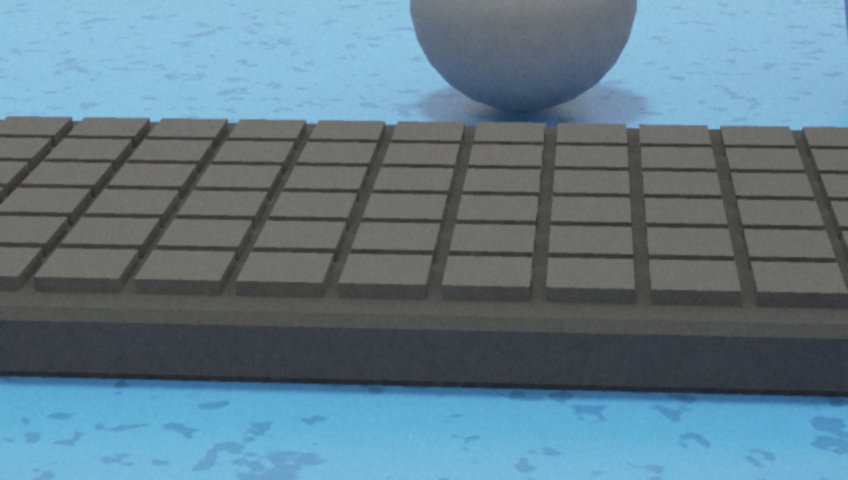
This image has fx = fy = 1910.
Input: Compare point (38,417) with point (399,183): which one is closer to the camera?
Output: point (38,417)
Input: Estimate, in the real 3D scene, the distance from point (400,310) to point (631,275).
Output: 0.044 meters
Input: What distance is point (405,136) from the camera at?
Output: 0.441 meters
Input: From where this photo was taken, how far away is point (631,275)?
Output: 0.352 meters
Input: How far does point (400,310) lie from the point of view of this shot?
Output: 0.344 meters
